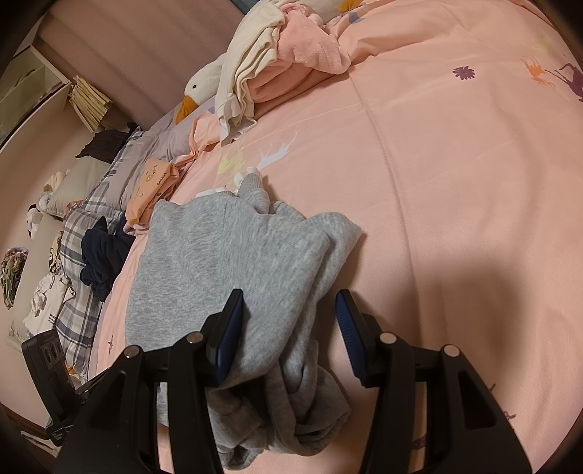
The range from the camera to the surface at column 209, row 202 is seventeen centimetres.
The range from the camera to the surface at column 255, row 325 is ten centimetres.
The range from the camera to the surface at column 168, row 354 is seven centimetres.
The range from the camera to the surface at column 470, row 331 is seven centimetres.
